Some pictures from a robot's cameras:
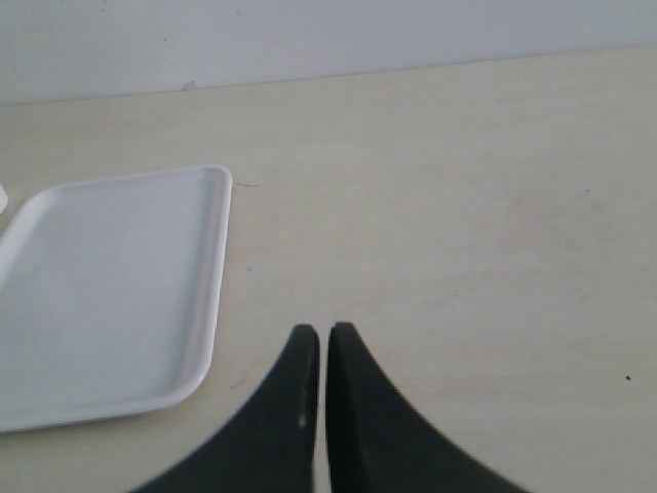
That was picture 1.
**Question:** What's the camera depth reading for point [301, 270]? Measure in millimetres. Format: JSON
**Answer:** {"estimate_mm": 378}

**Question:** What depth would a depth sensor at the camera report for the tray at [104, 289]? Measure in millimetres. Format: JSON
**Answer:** {"estimate_mm": 386}

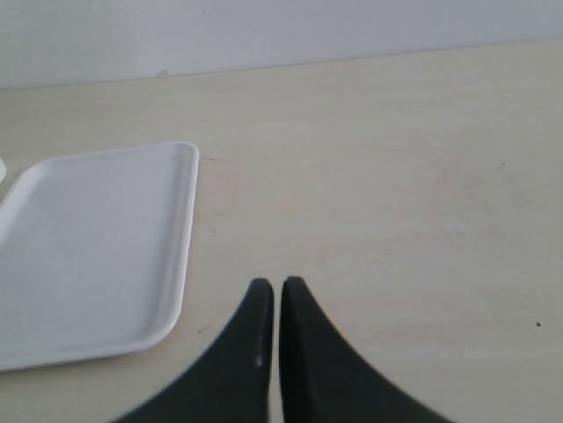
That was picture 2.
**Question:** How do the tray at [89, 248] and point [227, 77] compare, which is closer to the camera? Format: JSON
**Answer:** {"estimate": "tray at [89, 248]"}

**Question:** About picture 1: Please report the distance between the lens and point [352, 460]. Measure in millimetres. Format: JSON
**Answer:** {"estimate_mm": 68}

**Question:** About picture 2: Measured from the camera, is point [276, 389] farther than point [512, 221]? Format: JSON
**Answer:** {"estimate": false}

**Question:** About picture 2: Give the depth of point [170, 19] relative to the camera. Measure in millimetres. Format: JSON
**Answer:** {"estimate_mm": 622}

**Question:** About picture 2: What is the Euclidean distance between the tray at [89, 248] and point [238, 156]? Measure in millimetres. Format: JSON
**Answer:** {"estimate_mm": 177}

